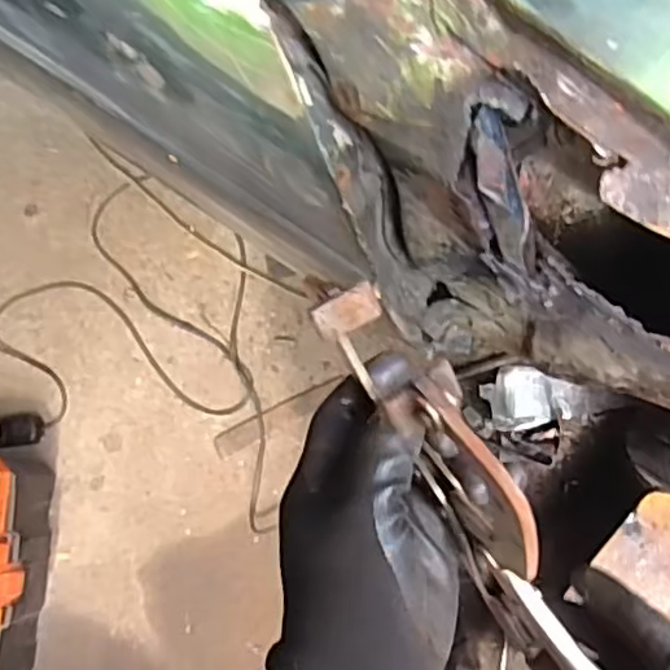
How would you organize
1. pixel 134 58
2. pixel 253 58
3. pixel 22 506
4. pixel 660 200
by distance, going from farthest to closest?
1. pixel 22 506
2. pixel 134 58
3. pixel 253 58
4. pixel 660 200

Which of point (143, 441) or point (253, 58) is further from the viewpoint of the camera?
point (143, 441)

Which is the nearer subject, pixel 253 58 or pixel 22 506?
pixel 253 58

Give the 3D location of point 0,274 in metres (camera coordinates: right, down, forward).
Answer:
(-0.579, -0.100, 1.567)

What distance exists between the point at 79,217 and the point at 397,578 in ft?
4.522

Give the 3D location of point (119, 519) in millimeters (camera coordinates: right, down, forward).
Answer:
(-359, 330, 1428)

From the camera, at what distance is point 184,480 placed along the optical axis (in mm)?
1425

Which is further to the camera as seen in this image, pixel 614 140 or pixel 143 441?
pixel 143 441

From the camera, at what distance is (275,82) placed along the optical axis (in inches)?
14.81

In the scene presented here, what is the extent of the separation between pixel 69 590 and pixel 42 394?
353 millimetres

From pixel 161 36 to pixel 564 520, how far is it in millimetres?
1067

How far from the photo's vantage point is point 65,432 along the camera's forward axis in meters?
1.492

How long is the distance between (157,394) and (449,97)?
117.3 cm

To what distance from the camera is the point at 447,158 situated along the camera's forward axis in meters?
0.394

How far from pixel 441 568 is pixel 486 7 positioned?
0.263 m

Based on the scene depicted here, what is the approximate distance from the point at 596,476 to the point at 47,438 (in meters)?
0.979

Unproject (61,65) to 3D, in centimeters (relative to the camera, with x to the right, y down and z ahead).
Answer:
(-15.3, -15.8, 51.6)

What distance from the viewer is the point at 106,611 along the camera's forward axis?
1405 mm

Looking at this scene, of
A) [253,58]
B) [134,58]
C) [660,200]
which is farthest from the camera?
[134,58]

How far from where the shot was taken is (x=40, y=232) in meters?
1.573

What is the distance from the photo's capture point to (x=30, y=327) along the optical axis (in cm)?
154.6

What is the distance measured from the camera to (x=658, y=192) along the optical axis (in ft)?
1.111

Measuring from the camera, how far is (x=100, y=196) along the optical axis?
1563 mm
